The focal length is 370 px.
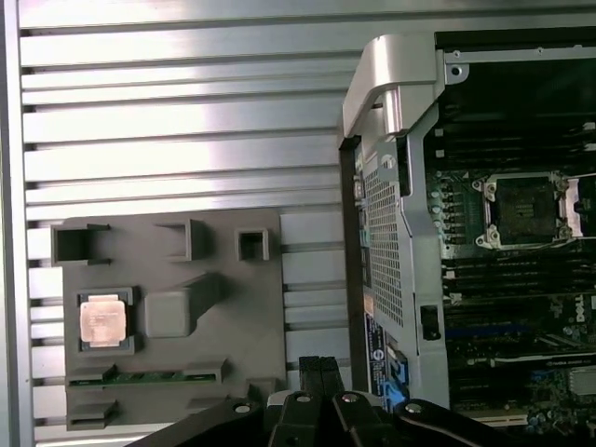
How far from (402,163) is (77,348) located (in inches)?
13.37

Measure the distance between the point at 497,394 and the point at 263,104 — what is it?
14.58 inches

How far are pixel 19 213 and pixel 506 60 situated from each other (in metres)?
0.445

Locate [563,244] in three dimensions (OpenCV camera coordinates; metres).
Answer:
(0.264, 0.017, 0.361)

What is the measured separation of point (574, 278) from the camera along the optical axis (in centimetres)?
35.9

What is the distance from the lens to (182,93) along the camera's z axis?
38.1 centimetres

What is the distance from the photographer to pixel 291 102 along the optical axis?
15.05 inches

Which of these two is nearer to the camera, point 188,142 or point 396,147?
point 396,147

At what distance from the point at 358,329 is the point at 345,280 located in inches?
1.95

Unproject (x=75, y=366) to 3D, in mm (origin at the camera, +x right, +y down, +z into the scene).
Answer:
(-218, 138, 363)

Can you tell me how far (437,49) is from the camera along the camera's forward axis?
0.702ft

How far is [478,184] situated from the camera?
1.187 ft

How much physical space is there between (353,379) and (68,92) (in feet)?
1.348

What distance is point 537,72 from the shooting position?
9.33 inches

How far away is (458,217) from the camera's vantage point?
1.171 feet

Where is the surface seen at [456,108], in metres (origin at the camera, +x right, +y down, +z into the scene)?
(0.141, -0.105, 0.323)

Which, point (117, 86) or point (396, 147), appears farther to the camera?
point (117, 86)

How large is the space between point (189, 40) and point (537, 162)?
0.375 meters

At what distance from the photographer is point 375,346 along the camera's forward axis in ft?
1.176

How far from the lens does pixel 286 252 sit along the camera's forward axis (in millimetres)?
378
